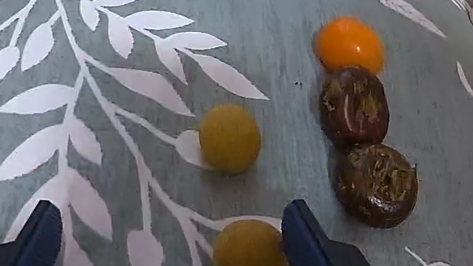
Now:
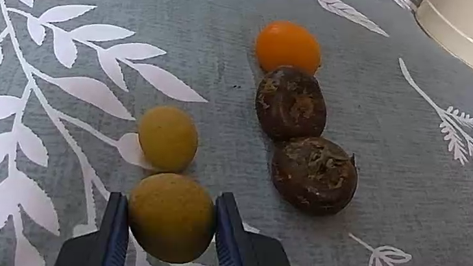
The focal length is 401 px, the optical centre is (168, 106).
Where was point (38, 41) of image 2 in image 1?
[92, 27]
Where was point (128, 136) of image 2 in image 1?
[188, 134]
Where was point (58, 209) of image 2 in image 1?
[112, 212]
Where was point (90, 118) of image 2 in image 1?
[147, 113]
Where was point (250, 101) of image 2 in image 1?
[311, 101]
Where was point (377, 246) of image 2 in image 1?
[431, 262]
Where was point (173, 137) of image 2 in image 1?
[236, 137]
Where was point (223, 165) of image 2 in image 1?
[285, 168]
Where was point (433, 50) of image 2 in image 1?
out of view
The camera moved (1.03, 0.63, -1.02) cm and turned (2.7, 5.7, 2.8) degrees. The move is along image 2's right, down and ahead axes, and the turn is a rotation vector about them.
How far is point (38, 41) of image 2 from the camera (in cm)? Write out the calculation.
Match in image 1: (92, 27)
Lens distortion: too large to triangulate
Estimated depth ≈ 22.0 cm
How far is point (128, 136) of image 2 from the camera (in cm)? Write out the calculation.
Match in image 1: (188, 134)
Lens distortion: small
Corrected for the turn = (188, 134) rotated by (-2.7, -5.7, -2.8) degrees = (150, 153)
Parallax in x = 150 - 128 = 22 px
Pixels from centre = 150 - 168 = -18 px
Depth = (focal length * move right - pixels from centre * move ahead) / parallax = (401 * 1.03 - (-18) * (-1.02)) / 22 = (413.03 - 18.36) / 22 = 394.67 / 22 = 17.9 cm
